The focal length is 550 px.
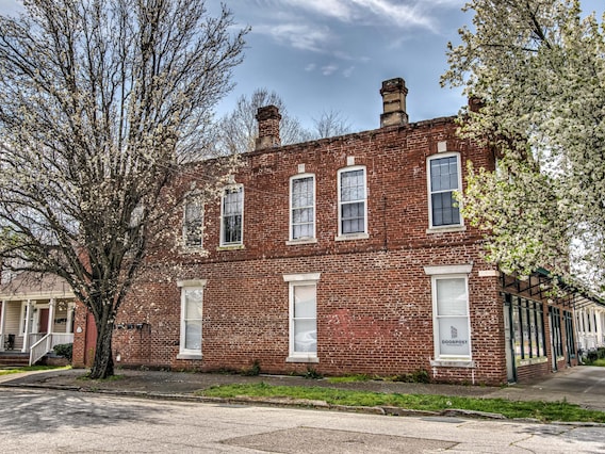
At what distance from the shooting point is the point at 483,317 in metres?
15.2

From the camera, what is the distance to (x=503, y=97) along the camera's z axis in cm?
1253

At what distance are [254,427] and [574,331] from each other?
24.7 m

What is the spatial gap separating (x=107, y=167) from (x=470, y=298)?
11.1 meters

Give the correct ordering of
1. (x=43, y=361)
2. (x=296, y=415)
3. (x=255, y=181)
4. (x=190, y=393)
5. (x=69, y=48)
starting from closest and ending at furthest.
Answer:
(x=296, y=415), (x=190, y=393), (x=69, y=48), (x=255, y=181), (x=43, y=361)

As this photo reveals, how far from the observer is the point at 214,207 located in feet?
66.3

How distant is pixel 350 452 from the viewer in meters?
6.98

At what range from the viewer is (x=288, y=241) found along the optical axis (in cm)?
1849

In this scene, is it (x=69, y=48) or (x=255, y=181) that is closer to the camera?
(x=69, y=48)

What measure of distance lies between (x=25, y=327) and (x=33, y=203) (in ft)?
52.1

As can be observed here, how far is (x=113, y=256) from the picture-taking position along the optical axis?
55.4ft

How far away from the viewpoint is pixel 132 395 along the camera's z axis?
14.4 metres

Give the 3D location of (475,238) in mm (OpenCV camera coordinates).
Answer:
(4834, 313, 15652)

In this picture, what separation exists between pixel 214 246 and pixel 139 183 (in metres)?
4.42

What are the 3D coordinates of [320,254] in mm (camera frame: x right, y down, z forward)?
(562, 876, 17897)

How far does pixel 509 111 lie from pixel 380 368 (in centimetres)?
812

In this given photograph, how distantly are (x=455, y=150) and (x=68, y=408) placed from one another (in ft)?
40.0

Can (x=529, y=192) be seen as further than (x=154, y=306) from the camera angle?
No

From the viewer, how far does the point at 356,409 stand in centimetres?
1146

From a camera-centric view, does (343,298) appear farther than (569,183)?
Yes

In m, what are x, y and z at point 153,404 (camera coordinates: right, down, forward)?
(-3.34, 3.99, 12.40)

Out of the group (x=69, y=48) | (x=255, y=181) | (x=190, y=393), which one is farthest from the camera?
(x=255, y=181)

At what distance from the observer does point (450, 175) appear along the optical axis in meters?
16.5
